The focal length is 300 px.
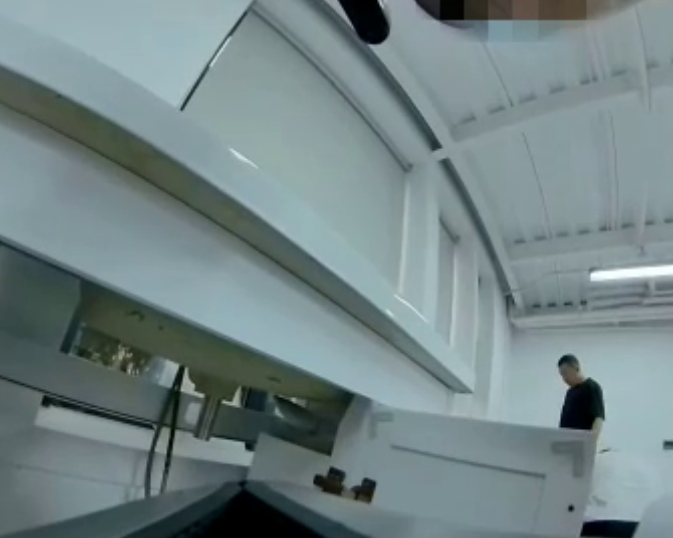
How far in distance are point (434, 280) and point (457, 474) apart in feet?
6.222

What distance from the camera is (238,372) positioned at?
40.1cm

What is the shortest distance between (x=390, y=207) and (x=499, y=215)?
5.875ft

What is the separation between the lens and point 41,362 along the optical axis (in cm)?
35.6

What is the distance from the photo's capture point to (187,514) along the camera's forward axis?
6.0cm

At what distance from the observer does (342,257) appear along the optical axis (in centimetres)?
32.5

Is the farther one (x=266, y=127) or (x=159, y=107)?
(x=266, y=127)

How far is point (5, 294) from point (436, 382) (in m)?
0.870

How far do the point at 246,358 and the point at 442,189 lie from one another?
2.753 metres

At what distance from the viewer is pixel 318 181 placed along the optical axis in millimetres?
1511

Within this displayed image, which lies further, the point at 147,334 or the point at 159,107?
the point at 147,334

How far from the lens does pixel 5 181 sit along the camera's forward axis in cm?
12.3

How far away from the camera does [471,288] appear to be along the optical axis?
9.974 ft

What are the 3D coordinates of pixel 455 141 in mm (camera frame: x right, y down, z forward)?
(946, -1000, 2437)

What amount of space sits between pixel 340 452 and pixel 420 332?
216mm

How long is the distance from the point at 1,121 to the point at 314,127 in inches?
63.29

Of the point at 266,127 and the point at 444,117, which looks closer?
the point at 266,127

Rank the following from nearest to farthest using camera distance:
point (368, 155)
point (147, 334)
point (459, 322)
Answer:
1. point (147, 334)
2. point (368, 155)
3. point (459, 322)

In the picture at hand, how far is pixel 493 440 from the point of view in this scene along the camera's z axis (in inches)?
12.24

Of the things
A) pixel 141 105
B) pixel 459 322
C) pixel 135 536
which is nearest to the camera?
pixel 135 536

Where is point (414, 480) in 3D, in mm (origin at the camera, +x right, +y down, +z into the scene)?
(112, 251, 326)

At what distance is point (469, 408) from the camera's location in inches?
98.72

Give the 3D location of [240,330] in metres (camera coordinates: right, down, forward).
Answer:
(-0.083, 0.052, 0.251)
